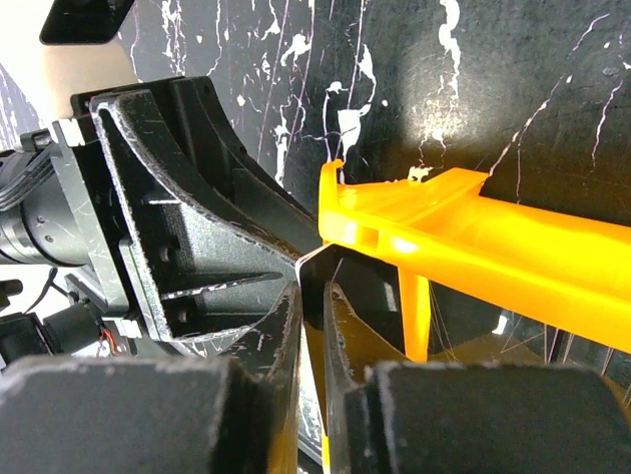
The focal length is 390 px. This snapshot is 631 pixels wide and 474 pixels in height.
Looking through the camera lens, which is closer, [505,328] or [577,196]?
[577,196]

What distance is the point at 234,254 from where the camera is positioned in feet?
0.519

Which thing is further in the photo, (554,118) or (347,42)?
(347,42)

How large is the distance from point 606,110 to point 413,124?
0.069 m

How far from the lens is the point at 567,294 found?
80 mm

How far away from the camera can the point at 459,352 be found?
189 mm

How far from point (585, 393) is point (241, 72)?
232 mm

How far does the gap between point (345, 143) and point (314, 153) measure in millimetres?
21

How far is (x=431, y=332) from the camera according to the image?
0.638ft

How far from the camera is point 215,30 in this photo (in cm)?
22.9

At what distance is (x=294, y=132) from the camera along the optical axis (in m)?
0.216

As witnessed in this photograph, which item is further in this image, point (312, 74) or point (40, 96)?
point (312, 74)

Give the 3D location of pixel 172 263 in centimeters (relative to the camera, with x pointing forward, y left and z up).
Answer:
(16.0, 5.8, -1.1)

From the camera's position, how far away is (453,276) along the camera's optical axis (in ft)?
0.309

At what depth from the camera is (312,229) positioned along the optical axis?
188 millimetres

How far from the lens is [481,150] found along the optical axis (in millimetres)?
155

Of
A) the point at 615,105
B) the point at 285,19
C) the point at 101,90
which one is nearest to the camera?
the point at 615,105

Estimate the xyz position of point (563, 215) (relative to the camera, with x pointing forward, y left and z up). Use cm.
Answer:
(13.5, -8.7, 0.7)

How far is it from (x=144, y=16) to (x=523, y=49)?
249 mm

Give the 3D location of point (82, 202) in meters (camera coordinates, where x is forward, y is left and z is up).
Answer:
(0.142, 0.085, 0.012)

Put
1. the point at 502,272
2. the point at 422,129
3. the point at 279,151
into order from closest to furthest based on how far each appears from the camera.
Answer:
1. the point at 502,272
2. the point at 422,129
3. the point at 279,151

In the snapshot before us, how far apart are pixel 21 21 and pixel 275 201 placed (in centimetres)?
11.0

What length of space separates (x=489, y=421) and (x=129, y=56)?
0.345 meters
